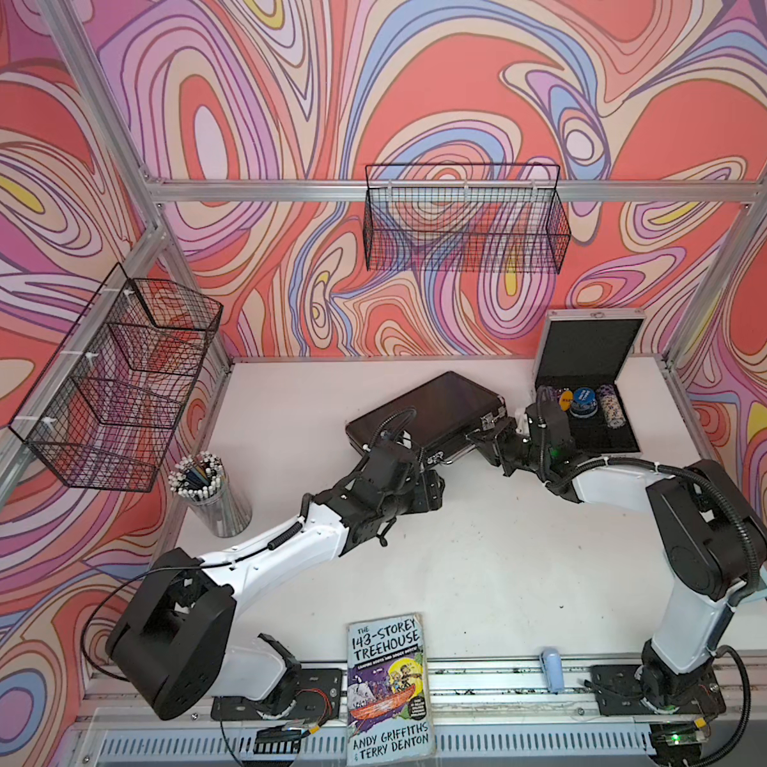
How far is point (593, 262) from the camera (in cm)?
105.0
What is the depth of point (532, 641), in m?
0.805
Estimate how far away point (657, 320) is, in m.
1.188
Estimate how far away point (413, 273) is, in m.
1.081
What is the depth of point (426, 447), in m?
0.910
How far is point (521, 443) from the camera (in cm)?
83.1
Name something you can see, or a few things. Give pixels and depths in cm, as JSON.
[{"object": "silver aluminium poker case", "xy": [585, 354], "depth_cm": 105.4}]
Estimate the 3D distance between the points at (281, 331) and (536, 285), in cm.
64.1
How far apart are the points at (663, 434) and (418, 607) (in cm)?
67.9
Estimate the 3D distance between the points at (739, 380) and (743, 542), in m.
0.680
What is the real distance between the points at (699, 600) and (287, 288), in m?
0.986
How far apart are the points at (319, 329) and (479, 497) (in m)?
0.583
